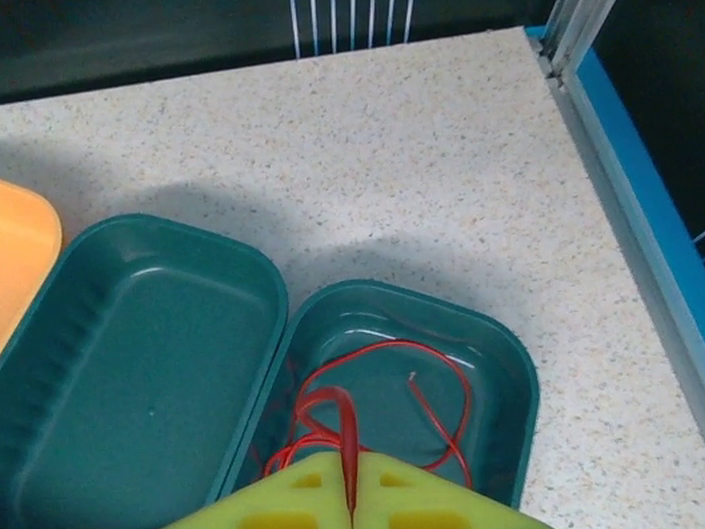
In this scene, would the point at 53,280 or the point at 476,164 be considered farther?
the point at 476,164

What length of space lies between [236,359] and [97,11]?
31.4 cm

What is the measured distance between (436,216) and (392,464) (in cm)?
37.6

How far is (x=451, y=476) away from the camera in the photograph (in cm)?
35.5

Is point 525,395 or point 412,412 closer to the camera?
point 525,395

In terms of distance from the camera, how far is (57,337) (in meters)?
0.362

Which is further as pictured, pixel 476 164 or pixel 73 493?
pixel 476 164

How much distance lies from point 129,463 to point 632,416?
364 mm

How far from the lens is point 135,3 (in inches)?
17.31

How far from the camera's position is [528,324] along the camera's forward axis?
0.407 metres

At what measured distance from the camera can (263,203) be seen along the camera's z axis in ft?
1.472

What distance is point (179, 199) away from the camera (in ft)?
1.474

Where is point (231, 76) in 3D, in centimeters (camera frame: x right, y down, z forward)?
(-11.7, -18.0, 50.7)

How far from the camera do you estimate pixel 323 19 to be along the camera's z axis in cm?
49.5

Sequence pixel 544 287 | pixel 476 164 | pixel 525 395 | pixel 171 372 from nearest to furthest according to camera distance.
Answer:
pixel 525 395 < pixel 171 372 < pixel 544 287 < pixel 476 164

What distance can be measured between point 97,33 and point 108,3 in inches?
1.28

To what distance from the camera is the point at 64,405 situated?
371 mm

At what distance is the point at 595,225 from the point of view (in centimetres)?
44.5

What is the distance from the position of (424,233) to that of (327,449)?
190 millimetres

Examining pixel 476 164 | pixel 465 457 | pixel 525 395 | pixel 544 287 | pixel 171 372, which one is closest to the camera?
pixel 525 395

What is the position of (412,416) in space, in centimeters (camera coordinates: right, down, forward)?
(4.3, 11.0, 37.3)

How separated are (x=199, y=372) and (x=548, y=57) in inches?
17.88

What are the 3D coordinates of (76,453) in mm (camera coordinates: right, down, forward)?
(-195, 134, 358)
